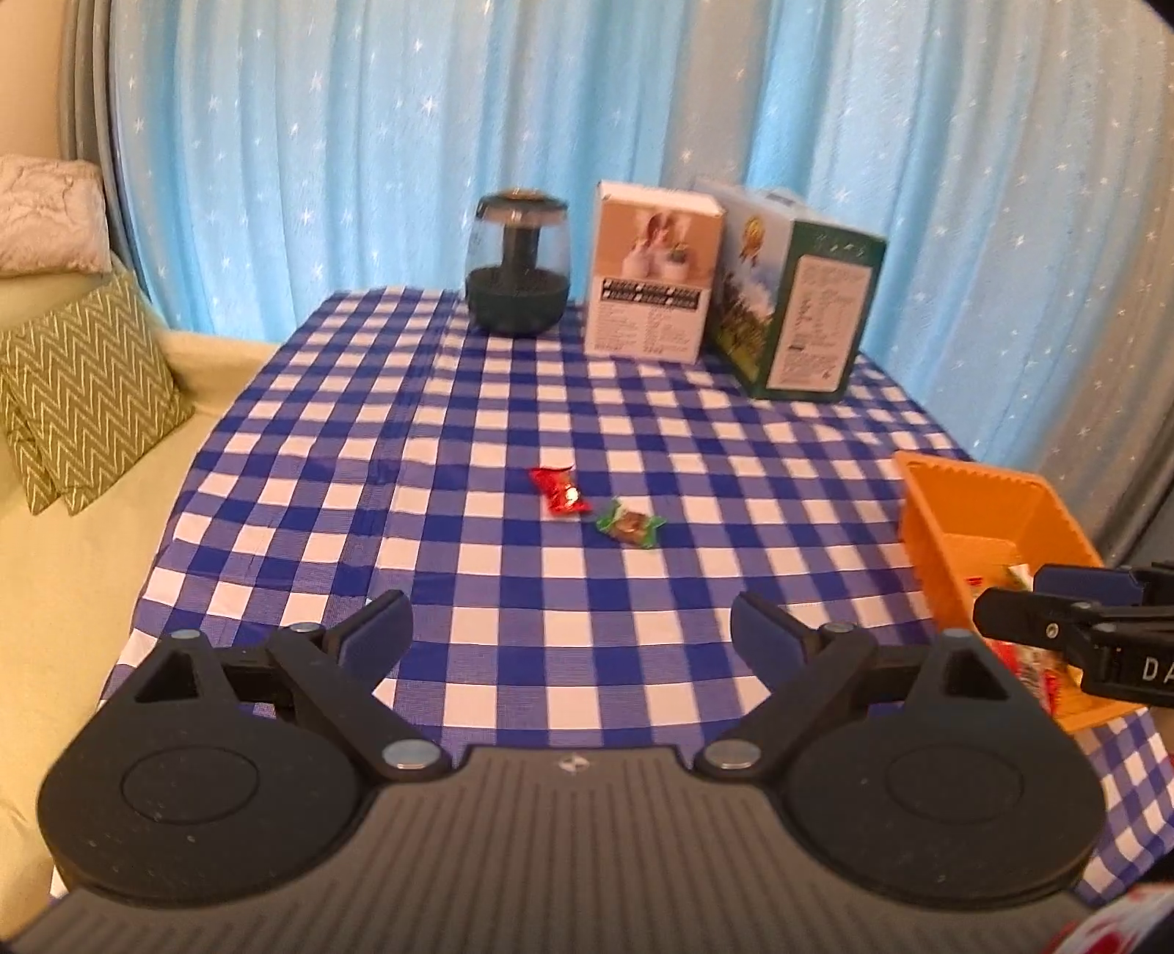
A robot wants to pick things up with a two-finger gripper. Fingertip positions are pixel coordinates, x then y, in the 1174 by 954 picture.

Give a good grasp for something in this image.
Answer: [[619, 549], [635, 507]]

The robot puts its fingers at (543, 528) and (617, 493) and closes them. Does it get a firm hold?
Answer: No

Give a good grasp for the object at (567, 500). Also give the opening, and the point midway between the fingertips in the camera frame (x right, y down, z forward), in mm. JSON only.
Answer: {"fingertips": [[525, 500], [587, 482]], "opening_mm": 54, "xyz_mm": [-11, 20, 416]}

